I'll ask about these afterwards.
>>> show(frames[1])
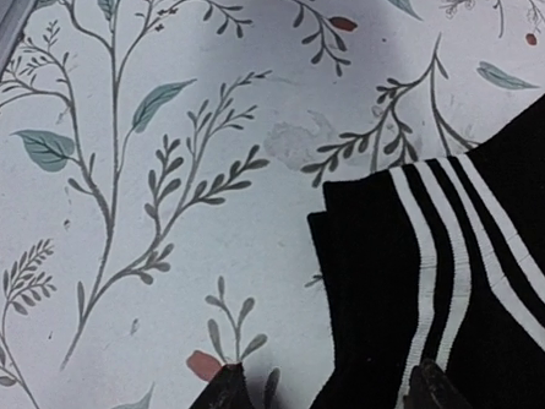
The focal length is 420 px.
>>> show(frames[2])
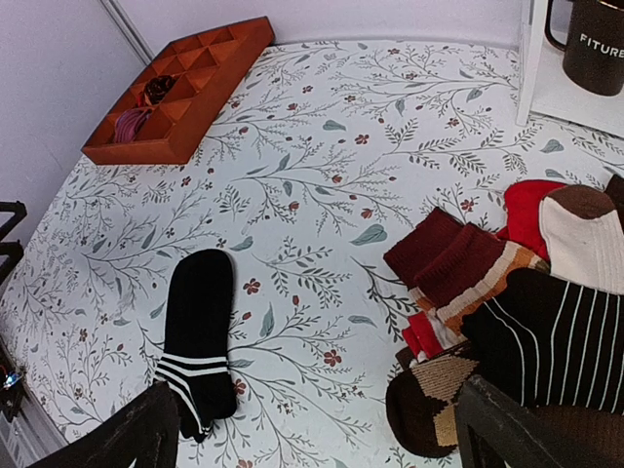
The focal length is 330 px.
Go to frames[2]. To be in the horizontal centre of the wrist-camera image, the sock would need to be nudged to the left.
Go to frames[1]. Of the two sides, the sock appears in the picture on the right.
